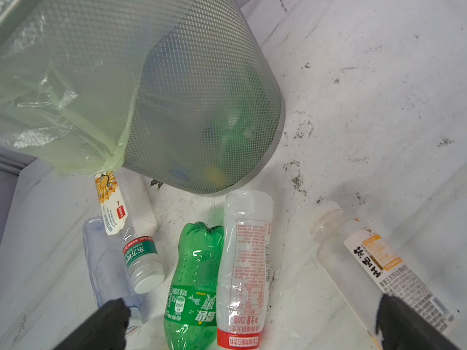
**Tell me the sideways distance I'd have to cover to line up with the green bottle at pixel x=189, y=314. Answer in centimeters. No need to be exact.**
Something like 6 cm left.

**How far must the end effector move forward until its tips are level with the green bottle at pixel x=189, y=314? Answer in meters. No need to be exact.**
0.12 m in the pointing direction.

